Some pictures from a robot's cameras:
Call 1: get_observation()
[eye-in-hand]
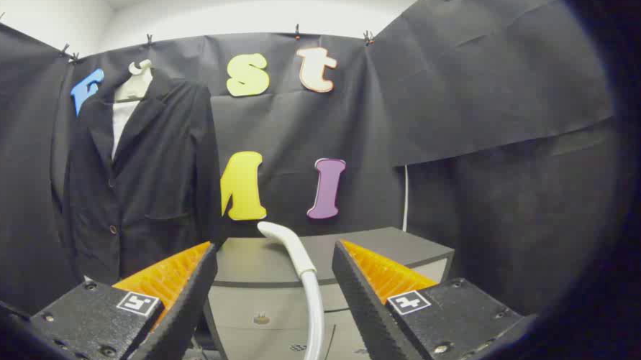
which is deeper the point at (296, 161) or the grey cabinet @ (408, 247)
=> point at (296, 161)
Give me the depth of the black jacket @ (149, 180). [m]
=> 0.387
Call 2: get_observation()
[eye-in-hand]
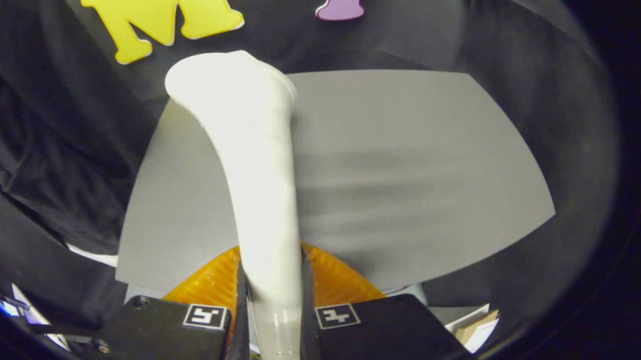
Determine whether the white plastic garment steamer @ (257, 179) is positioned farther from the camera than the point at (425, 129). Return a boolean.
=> false
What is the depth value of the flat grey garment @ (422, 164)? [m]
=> 0.202
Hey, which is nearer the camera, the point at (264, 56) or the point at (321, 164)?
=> point at (321, 164)
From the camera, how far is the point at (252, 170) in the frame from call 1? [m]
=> 0.923
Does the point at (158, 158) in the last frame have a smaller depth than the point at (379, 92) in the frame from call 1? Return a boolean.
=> true
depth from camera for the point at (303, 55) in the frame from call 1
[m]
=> 0.978
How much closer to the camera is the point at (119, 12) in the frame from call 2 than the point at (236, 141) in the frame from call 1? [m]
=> 0.691
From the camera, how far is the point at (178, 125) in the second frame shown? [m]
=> 0.248
